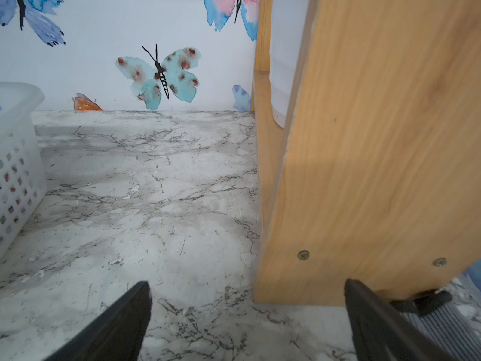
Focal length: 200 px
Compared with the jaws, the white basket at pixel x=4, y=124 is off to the left.
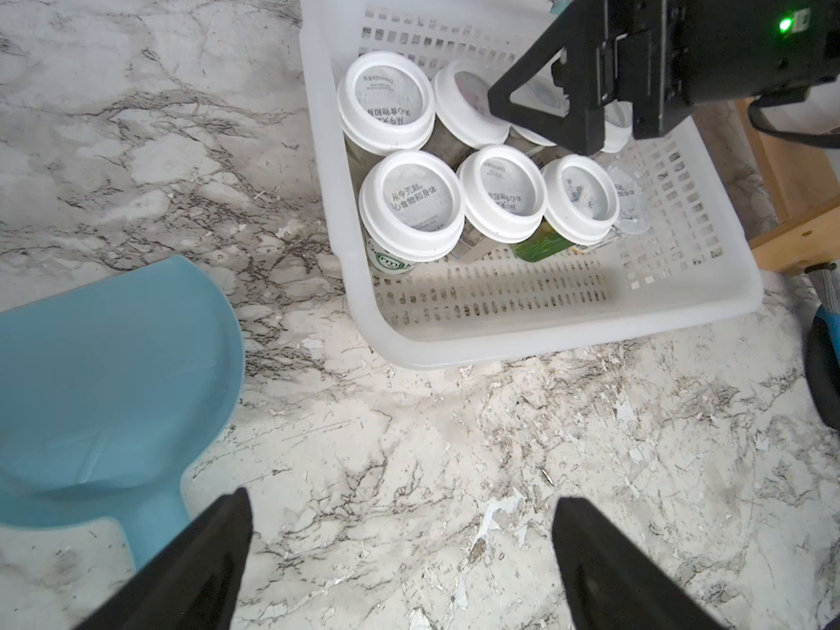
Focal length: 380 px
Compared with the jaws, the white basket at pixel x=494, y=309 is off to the right.
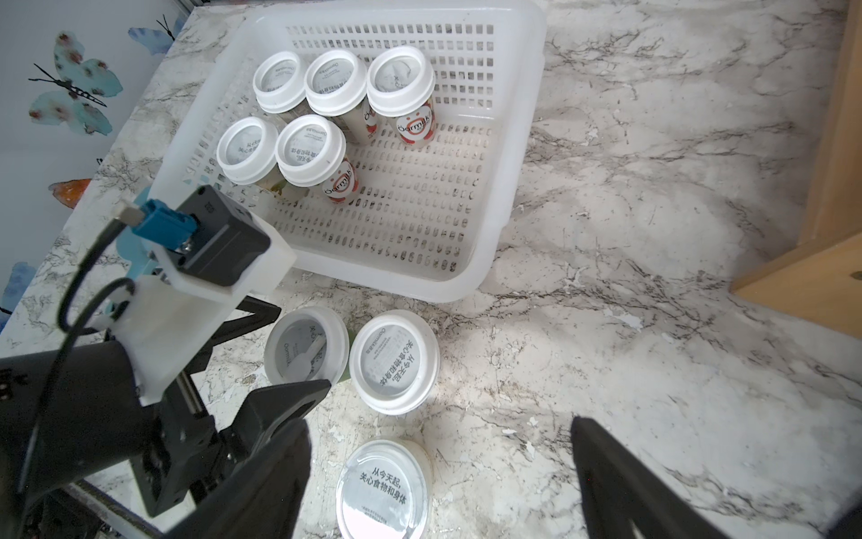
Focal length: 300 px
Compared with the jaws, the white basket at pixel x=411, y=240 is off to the left.
